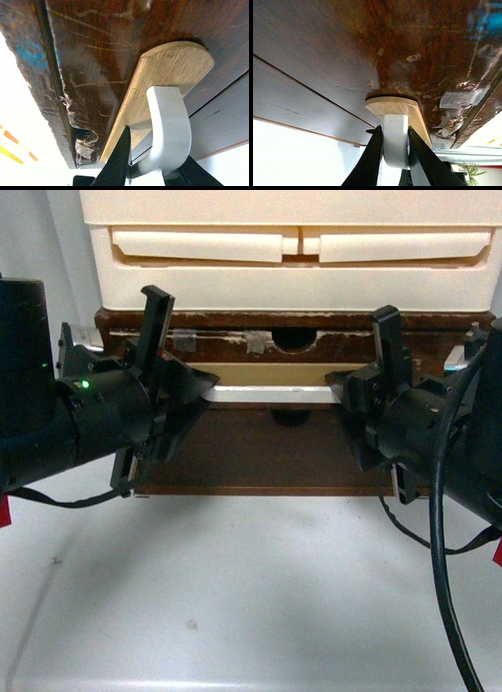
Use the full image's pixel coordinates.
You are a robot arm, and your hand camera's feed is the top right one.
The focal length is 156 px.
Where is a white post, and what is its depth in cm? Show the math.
Location: (395, 139)
Opposite edges: (395, 114), (395, 167)
Span in pixels = 167 - 114 = 53 px
Actual span ≈ 3.0 cm
Depth = focal length * actual span / span in pixels = 156 * 3.0 / 53 = 8.8 cm
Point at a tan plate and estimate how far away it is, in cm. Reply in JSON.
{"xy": [398, 108], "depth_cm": 8.1}
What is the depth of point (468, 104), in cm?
7.8
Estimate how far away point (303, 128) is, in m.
0.19
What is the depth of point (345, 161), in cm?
30.8
